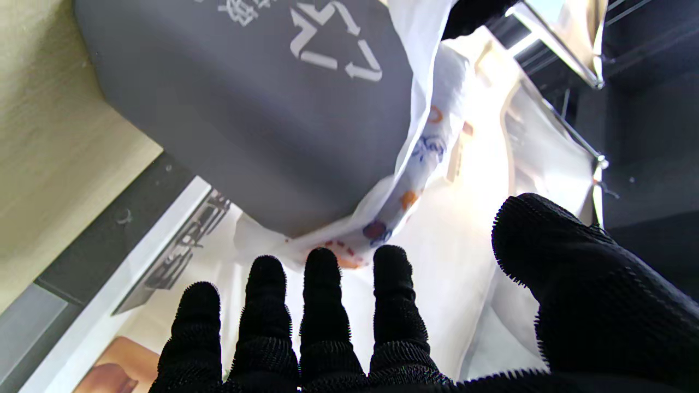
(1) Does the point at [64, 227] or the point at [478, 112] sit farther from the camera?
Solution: the point at [478, 112]
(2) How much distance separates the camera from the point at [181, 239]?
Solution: 45.0 centimetres
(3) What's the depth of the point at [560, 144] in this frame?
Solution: 107.8 centimetres
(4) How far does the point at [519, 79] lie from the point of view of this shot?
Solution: 113.8 centimetres
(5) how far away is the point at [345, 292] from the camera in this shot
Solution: 49.9 centimetres
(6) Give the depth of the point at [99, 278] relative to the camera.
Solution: 39.7 centimetres
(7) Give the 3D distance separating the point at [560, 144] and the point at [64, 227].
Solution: 136.6 centimetres
